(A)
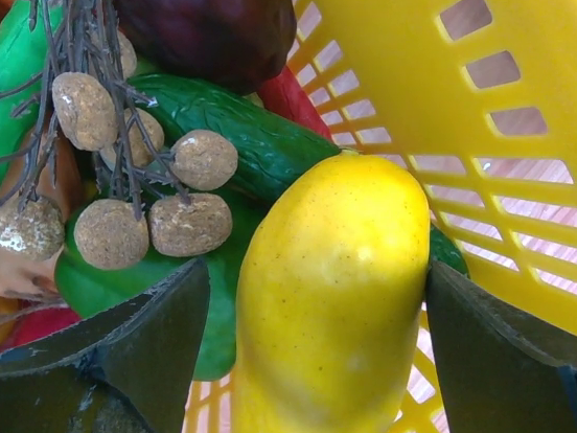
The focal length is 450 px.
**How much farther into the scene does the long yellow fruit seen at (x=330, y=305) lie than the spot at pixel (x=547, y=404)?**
56 millimetres

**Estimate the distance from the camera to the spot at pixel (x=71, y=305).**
184 millimetres

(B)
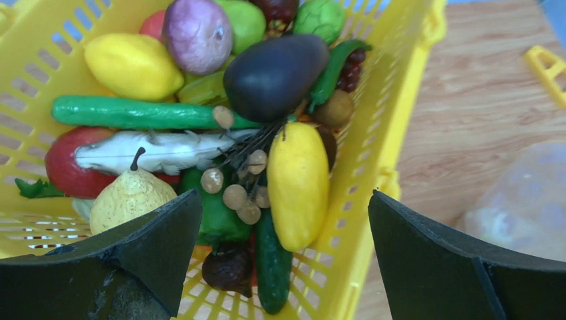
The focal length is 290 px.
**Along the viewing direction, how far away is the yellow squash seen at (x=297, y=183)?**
254 millimetres

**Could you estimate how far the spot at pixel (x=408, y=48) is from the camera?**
269 millimetres

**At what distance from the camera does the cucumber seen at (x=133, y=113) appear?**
271 millimetres

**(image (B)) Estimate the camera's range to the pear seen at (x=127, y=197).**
221 millimetres

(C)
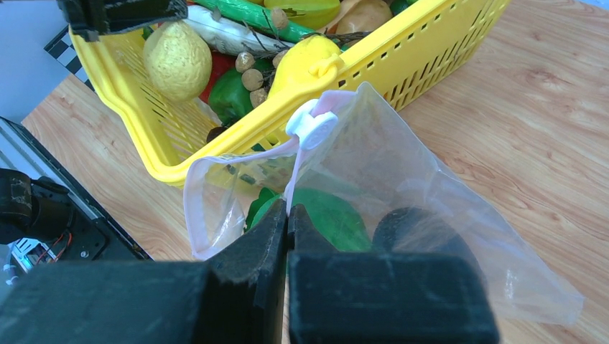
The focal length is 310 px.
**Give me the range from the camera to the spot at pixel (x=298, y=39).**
370 millimetres

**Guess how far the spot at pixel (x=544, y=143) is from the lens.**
411 millimetres

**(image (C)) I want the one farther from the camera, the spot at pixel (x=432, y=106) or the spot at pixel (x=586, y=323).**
the spot at pixel (x=432, y=106)

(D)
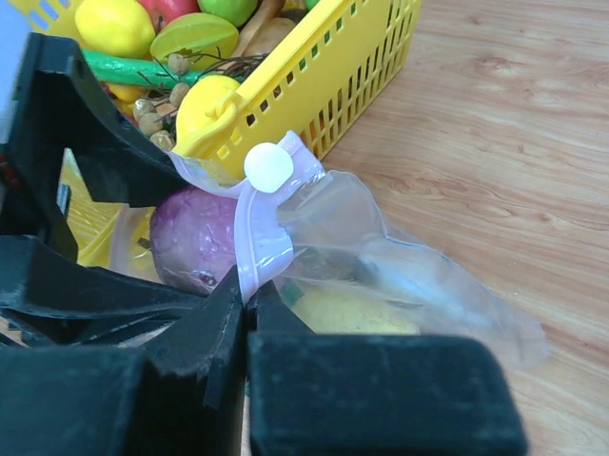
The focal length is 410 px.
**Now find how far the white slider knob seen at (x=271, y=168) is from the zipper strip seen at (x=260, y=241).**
27 millimetres

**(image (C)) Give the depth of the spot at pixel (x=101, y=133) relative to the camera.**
559 millimetres

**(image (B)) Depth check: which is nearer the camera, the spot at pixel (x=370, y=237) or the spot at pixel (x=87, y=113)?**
the spot at pixel (x=370, y=237)

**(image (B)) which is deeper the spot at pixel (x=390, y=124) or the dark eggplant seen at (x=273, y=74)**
the dark eggplant seen at (x=273, y=74)

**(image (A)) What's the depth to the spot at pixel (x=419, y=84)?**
153 millimetres

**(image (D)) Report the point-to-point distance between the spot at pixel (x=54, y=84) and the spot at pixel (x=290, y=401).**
164 millimetres

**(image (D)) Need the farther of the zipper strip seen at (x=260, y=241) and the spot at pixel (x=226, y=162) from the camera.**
the spot at pixel (x=226, y=162)

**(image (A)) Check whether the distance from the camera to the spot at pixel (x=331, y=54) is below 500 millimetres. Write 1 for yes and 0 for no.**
1

